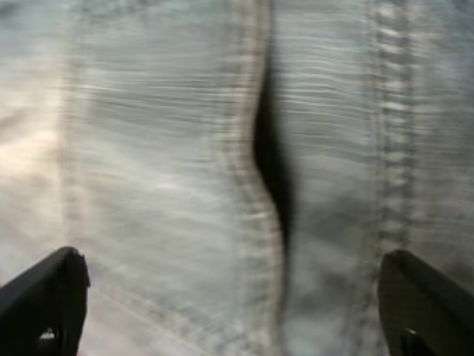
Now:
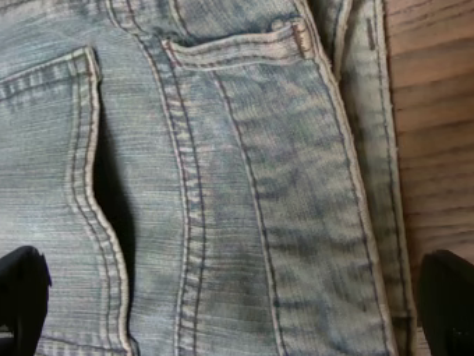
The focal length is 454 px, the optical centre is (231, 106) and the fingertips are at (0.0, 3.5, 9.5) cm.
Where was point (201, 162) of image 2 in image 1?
[418, 129]
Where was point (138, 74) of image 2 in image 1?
out of view
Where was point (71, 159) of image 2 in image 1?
[219, 101]
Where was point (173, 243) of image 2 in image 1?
[351, 235]
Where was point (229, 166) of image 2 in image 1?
[463, 140]
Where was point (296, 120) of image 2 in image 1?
out of view
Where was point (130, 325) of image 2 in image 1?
[283, 325]
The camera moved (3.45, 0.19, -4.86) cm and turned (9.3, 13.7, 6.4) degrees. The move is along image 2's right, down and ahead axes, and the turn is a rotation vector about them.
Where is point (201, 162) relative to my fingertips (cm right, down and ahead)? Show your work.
Match in image 1: (418, 129)
Lens distortion: small
With the camera's turn undone = (418, 129) rotated by (-9.3, -13.7, -6.4) degrees = (308, 186)
Disparity in x = 308 - 201 = 107 px
Pixels from centre = 308 - 231 = 77 px
Depth = (focal length * move right - pixels from centre * move ahead) / disparity = (454 * 3.45 - 77 * (-4.86)) / 107 = (1566.3 - (-374.22)) / 107 = 1940.52 / 107 = 18.1 cm
Right of the camera = (x - centre x) * depth / focal length = (201 - 231) * 18.1 / 454 = -1.2 cm
Down from the camera = (y - centre y) * depth / focal length = (162 - 106) * 18.1 / 454 = 2.2 cm
From the fingertips = (right, down, depth) - fingertips = (-1.2, 2.2, 18.1) - (0.0, 3.5, 9.5) = (-1.2, -1.3, 8.6) cm
Between the fingers? no
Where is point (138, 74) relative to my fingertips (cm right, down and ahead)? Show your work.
Match in image 1: out of view, so can't triangulate
Estimated depth ≈ 17.7 cm
Right of the camera = (x - centre x) * depth / focal length = (138 - 231) * 17.7 / 454 = -3.6 cm
Down from the camera = (y - centre y) * depth / focal length = (74 - 106) * 17.7 / 454 = -1.2 cm
From the fingertips = (right, down, depth) - fingertips = (-3.6, -1.2, 17.7) - (0.0, 3.5, 9.5) = (-3.6, -4.7, 8.2) cm
Between the fingers? no
